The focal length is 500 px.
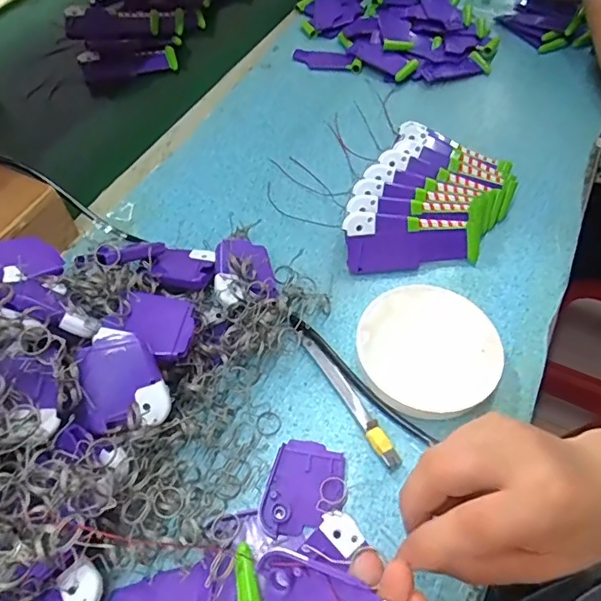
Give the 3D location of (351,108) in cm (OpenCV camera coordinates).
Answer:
(5.9, -22.1, 57.0)

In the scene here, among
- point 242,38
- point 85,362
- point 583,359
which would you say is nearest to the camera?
point 85,362

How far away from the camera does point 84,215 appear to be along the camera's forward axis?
472 mm

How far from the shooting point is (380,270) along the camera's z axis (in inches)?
17.43

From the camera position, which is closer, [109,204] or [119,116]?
[109,204]

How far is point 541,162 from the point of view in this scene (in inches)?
20.63

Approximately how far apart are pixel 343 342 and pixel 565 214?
26.7 centimetres

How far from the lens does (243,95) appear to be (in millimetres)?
588

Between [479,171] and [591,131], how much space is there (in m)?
0.178

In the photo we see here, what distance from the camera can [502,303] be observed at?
1.393 ft

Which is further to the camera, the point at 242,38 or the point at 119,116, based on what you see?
the point at 242,38

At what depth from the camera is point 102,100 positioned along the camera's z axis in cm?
63.6

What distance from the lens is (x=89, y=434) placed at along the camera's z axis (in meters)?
0.312

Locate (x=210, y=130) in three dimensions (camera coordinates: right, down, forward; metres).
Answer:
(-0.100, -0.188, 0.550)

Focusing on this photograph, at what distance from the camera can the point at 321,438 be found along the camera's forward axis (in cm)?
36.3

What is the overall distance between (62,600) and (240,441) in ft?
0.452

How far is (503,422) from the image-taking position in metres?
0.254

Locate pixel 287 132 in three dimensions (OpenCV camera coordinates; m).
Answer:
(-0.015, -0.187, 0.554)

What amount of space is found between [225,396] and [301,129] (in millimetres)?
326

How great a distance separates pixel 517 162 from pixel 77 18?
22.71 inches

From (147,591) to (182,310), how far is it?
0.586 ft

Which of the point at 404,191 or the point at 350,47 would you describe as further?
the point at 350,47

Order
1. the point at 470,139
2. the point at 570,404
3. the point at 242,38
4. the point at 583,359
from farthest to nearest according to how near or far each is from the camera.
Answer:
the point at 583,359 > the point at 570,404 > the point at 242,38 > the point at 470,139
